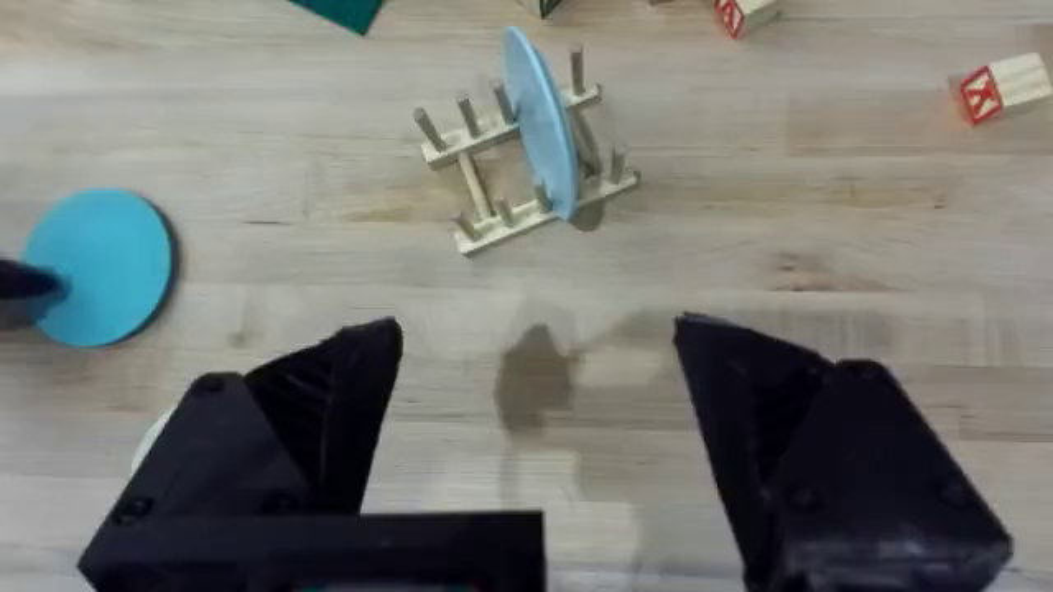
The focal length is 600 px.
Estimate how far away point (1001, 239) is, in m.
0.384
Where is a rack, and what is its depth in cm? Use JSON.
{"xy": [492, 173], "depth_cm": 42.0}
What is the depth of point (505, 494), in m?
0.390
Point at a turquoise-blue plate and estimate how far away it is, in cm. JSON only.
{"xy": [101, 262], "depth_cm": 43.5}
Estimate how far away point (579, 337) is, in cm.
40.0
